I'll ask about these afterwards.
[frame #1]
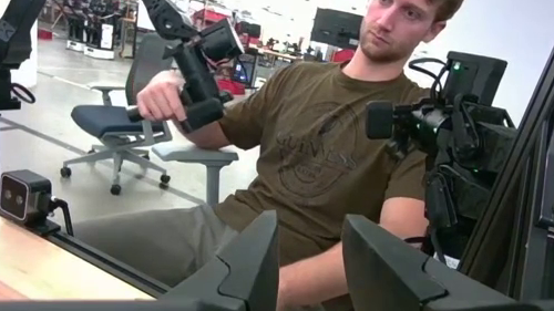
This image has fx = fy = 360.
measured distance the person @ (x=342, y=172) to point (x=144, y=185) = 208 centimeters
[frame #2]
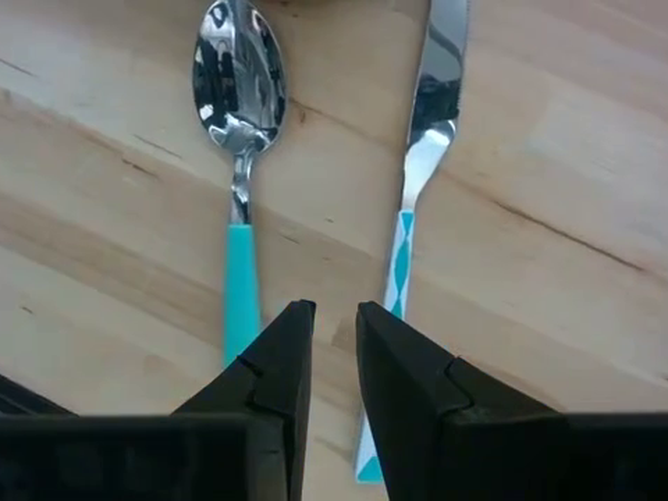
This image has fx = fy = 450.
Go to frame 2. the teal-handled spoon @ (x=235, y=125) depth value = 18 centimeters
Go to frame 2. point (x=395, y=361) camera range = 8 centimeters
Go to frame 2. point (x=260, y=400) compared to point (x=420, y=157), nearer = point (x=260, y=400)
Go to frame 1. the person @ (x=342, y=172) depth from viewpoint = 62 centimeters
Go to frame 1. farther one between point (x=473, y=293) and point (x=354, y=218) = point (x=354, y=218)
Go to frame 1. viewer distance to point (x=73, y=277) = 35 centimeters
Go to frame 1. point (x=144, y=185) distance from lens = 243 centimeters
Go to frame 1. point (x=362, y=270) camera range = 9 centimeters
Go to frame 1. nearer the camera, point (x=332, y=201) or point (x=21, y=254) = point (x=21, y=254)
